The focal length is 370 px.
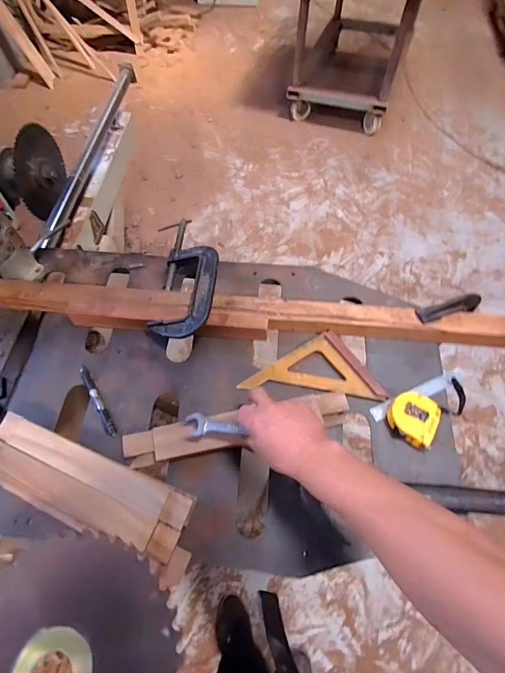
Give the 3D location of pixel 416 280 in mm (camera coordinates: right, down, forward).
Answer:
(729, -253, 1717)

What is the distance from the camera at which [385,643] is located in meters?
1.070

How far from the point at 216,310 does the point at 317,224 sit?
140.0cm

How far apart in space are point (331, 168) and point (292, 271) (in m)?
1.610

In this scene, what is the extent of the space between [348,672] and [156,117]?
278.2 cm

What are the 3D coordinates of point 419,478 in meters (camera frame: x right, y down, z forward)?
(0.232, 0.199, 0.531)

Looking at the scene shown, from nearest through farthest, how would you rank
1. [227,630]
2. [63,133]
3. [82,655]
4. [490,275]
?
[82,655] < [227,630] < [490,275] < [63,133]

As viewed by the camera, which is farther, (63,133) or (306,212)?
(63,133)

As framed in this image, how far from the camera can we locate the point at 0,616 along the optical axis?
1.128 ft

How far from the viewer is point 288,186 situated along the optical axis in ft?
6.572

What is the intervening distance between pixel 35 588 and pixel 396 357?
1.901 ft

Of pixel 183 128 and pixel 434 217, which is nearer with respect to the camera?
pixel 434 217

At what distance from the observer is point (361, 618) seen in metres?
1.093

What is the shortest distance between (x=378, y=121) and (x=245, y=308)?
200.7 centimetres

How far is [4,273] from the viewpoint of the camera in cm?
65.5

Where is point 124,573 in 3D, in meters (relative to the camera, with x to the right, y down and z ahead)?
(-0.135, 0.249, 0.380)

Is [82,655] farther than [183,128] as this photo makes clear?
No

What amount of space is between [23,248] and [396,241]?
161.1cm

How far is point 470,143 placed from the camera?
2163 millimetres

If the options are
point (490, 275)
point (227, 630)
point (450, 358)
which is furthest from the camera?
point (490, 275)

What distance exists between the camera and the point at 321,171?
206.8 centimetres

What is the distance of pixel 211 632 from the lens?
1060mm

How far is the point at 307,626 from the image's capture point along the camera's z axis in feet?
3.516
